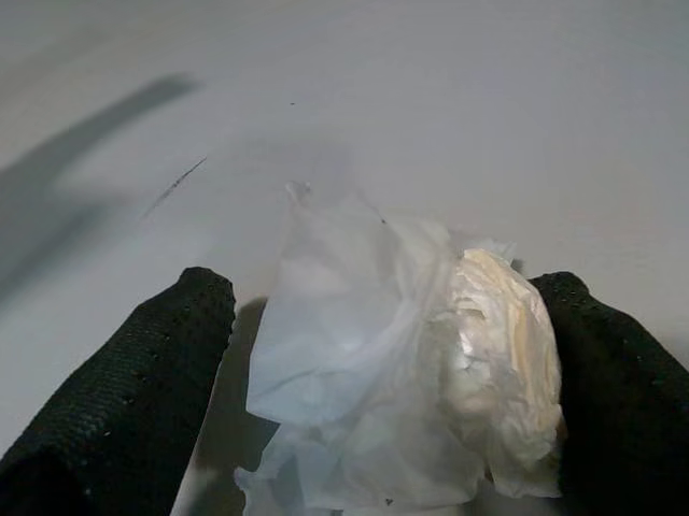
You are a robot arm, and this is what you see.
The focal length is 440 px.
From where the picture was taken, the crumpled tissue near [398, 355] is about eight centimetres away.
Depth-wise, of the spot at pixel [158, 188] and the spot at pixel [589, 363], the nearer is the spot at pixel [589, 363].
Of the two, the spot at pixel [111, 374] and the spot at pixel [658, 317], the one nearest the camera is the spot at pixel [111, 374].
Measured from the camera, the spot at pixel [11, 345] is eleven centimetres away.
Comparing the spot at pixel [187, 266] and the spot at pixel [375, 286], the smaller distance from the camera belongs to the spot at pixel [375, 286].
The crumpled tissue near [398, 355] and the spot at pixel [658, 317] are six centimetres apart.
